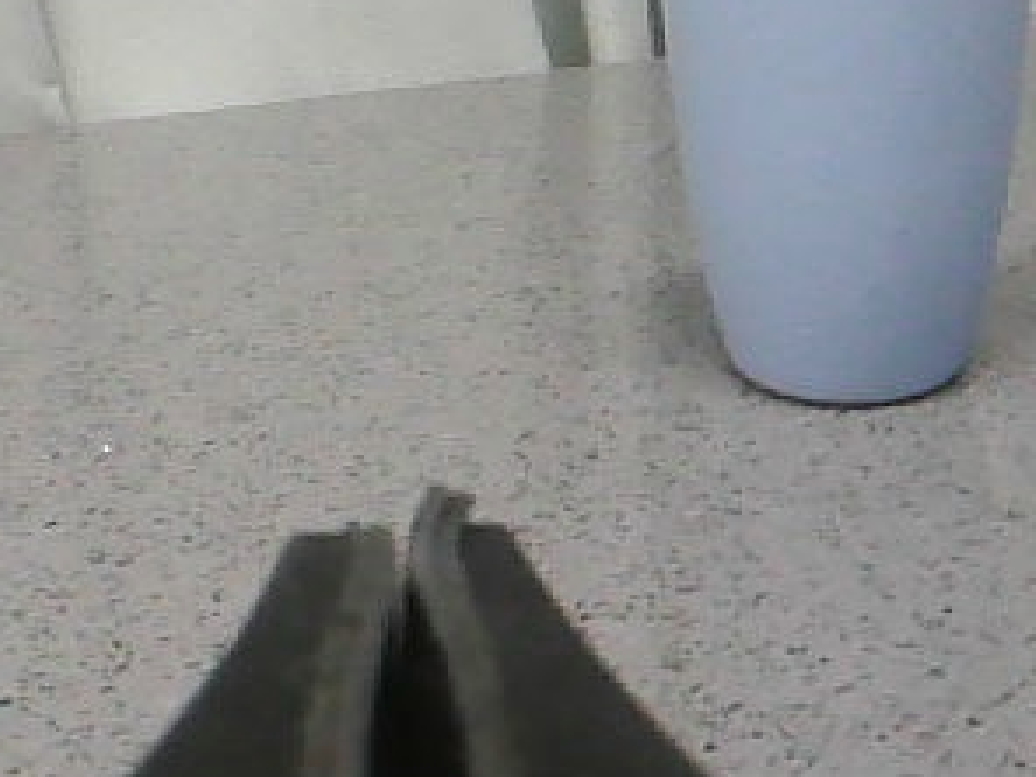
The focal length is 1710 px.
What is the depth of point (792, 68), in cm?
34.6
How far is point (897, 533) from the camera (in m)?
0.326
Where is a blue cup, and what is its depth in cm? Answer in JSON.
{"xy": [848, 19], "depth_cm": 33.7}
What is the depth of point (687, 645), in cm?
29.7
